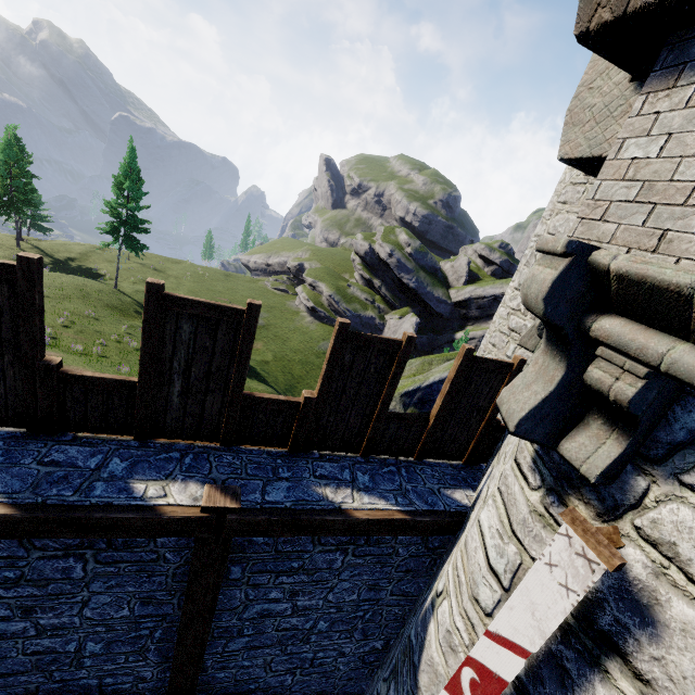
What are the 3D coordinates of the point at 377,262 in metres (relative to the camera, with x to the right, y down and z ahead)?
(4.56, -13.01, 53.03)

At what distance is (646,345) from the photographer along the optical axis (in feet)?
6.18

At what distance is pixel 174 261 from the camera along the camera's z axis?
58.2 metres

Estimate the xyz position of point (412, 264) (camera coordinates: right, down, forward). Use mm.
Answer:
(9320, -11983, 50125)

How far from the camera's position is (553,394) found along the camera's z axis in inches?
97.1

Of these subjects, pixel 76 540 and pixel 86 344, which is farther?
pixel 86 344

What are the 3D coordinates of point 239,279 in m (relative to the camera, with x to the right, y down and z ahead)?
(-18.50, -11.62, 59.50)

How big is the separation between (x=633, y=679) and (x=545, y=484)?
3.70ft

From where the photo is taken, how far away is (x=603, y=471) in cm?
223

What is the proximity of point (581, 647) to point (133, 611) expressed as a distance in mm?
4756

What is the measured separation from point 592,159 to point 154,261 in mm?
62551

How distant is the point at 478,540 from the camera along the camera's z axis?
350cm

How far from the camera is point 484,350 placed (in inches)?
372

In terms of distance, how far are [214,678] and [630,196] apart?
7.68m

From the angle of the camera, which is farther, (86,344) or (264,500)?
(86,344)

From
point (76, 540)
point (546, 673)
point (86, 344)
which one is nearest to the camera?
point (546, 673)

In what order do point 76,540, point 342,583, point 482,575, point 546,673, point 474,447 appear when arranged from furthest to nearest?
point 474,447 → point 342,583 → point 76,540 → point 482,575 → point 546,673

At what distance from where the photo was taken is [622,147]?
2.14 m

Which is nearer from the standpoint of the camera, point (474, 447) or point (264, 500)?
point (264, 500)

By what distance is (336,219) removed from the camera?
7856 cm

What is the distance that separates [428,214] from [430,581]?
72.2 meters

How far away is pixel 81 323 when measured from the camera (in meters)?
28.9

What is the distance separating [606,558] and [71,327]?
3468cm
